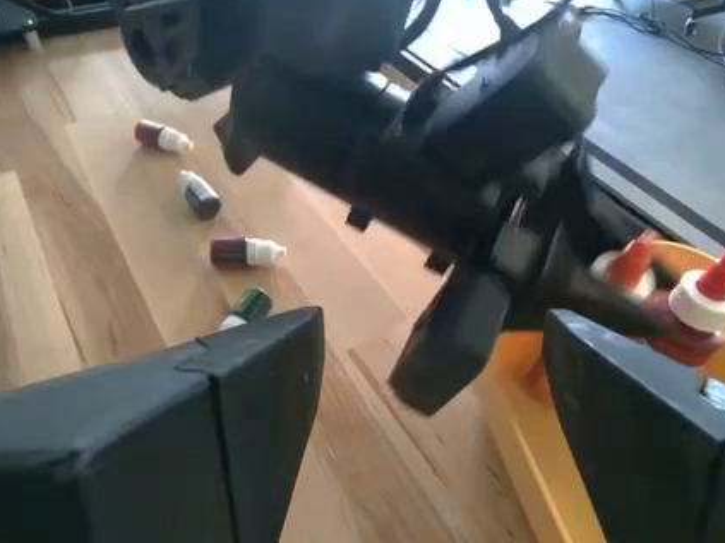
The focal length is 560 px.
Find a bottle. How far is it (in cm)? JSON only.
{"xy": [700, 304], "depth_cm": 25.3}
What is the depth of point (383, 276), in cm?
37.7
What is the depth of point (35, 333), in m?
0.321
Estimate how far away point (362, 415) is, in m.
0.302
